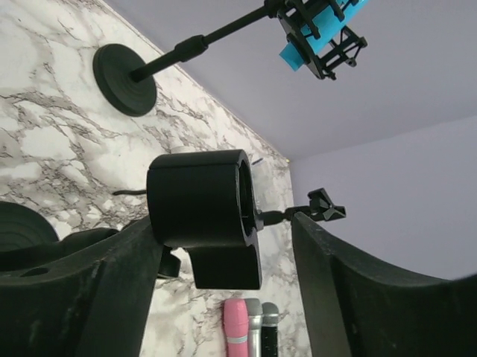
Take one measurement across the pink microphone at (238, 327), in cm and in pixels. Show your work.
Real size ≈ 4.1 cm
Edge pixels: (224, 327), (247, 327)
Size in the image = 247 − 224 = 23 px
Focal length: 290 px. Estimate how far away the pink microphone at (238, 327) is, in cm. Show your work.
Depth = focal length × real size / size in the image = 290 × 4.1 / 23 = 51.7 cm
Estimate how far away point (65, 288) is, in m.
0.064
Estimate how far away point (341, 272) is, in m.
0.079
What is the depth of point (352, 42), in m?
0.303
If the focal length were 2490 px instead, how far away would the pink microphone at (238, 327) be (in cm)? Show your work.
Depth = focal length × real size / size in the image = 2490 × 4.1 / 23 = 443.9 cm
